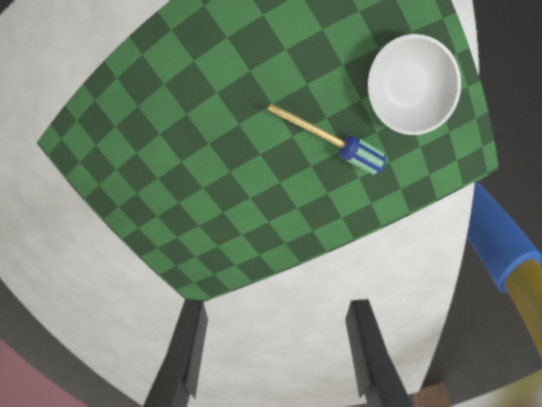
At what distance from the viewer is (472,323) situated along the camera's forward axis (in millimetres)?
1767

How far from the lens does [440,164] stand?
27.6cm

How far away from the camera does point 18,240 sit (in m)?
0.370

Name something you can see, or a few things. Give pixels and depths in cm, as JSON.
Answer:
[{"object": "screwdriver", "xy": [346, 148], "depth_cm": 25.2}, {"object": "bowl", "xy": [414, 84], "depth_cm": 23.0}]

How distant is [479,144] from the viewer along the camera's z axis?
25.9 centimetres

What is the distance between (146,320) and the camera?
450 millimetres

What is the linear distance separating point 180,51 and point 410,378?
75.7 cm

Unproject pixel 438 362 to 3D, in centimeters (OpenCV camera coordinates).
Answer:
(148.7, 141.1, 209.4)

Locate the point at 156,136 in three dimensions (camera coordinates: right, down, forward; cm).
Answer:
(-11.2, -6.6, 27.2)

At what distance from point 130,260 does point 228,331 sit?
0.196 meters

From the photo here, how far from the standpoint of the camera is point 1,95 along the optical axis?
24.0cm

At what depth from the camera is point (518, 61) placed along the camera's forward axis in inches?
32.25

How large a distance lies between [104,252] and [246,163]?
9.72 inches

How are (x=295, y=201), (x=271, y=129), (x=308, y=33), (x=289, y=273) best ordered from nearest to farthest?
(x=308, y=33), (x=271, y=129), (x=295, y=201), (x=289, y=273)

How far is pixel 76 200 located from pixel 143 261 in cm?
12.1

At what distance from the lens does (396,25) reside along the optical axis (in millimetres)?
207

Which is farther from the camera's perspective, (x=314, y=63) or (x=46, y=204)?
(x=46, y=204)

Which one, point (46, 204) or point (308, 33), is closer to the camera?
point (308, 33)
